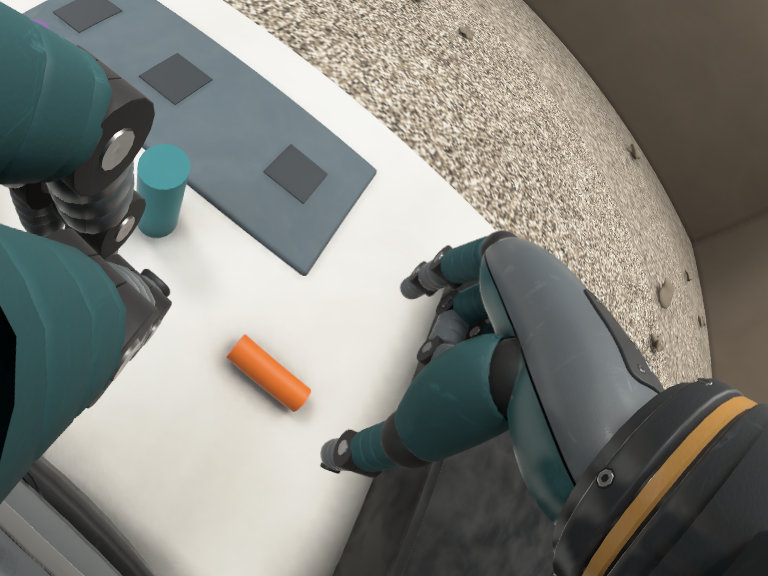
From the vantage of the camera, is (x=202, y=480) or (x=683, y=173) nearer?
(x=202, y=480)

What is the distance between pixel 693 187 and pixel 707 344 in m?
1.100

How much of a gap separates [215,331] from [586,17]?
239.9 cm

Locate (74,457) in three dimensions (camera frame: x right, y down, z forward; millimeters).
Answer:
(-255, 140, 221)

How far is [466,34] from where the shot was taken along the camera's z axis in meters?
0.878

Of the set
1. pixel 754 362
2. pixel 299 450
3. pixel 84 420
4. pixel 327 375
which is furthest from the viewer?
pixel 754 362

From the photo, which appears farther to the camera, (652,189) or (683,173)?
(683,173)

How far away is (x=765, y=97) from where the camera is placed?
4.195ft

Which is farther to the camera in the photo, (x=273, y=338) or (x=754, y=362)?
(x=754, y=362)

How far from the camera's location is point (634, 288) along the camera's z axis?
40.14 inches

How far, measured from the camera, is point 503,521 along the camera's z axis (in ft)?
1.446

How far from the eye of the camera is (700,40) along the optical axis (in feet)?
4.299

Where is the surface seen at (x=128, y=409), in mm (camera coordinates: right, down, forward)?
(-216, 103, 262)

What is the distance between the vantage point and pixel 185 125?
0.360 meters

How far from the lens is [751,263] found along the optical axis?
1.748 meters

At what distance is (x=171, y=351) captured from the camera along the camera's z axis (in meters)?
0.300

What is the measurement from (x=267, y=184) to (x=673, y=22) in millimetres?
2408

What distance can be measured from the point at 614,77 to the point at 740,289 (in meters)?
1.607

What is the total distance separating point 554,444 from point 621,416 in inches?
0.60

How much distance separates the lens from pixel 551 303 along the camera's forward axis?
3.73 inches

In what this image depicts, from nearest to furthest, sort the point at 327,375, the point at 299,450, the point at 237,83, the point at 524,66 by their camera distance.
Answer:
the point at 299,450 < the point at 327,375 < the point at 237,83 < the point at 524,66

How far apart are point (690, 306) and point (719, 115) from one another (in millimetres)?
1256

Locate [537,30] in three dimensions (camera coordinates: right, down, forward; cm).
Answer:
(76.3, -128.0, 149.5)
